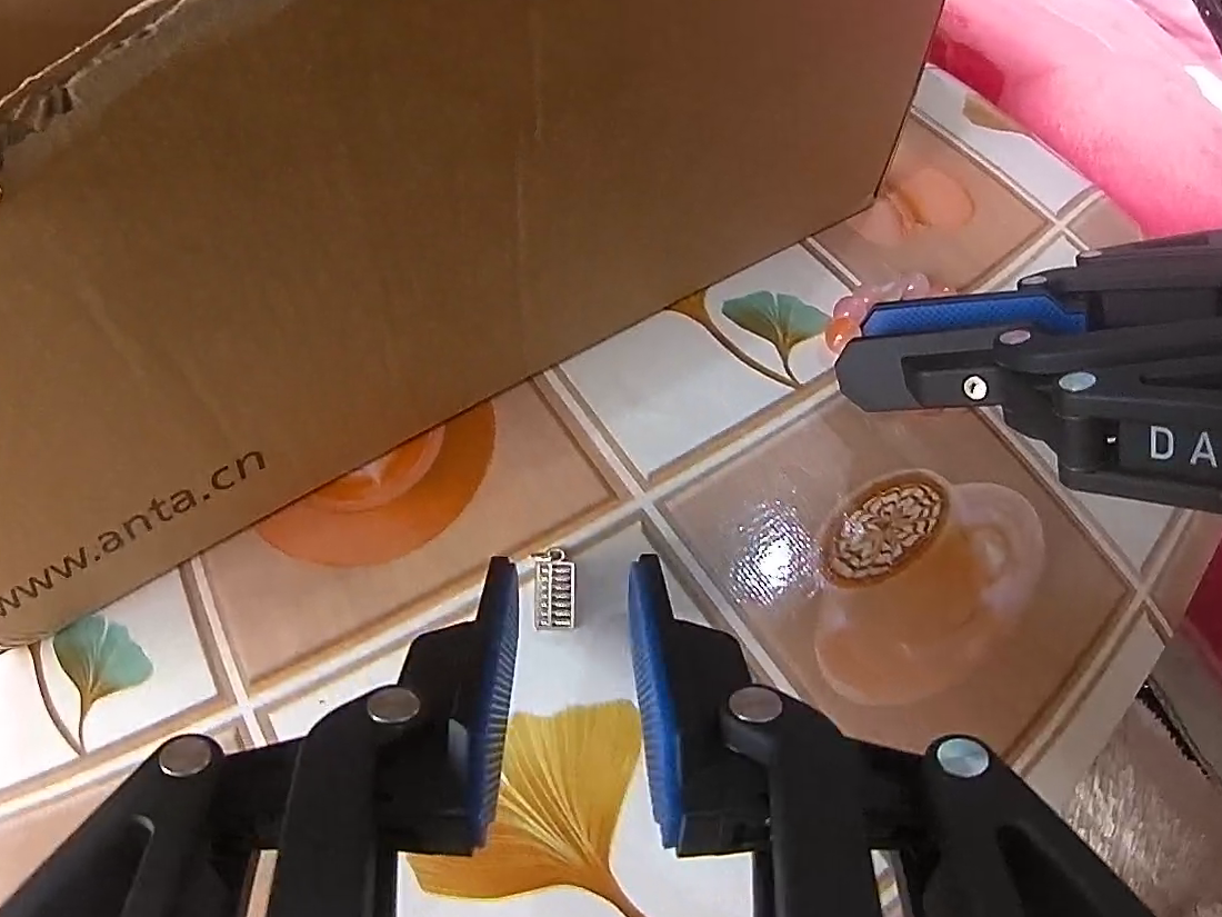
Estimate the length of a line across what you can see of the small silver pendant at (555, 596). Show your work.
Real size ≈ 1.7 cm
Opposite edges: (555, 549), (555, 630)
Size in pixels = 630 − 549 = 81 px
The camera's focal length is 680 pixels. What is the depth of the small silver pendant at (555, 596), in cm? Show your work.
Distance from the camera = focal length × real size / size in pixels = 680 × 1.7 / 81 = 14.3 cm
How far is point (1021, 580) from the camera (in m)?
0.137
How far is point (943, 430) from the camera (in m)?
0.162
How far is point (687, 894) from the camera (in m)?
0.102
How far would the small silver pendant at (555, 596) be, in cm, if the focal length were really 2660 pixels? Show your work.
Distance from the camera = focal length × real size / size in pixels = 2660 × 1.7 / 81 = 55.8 cm
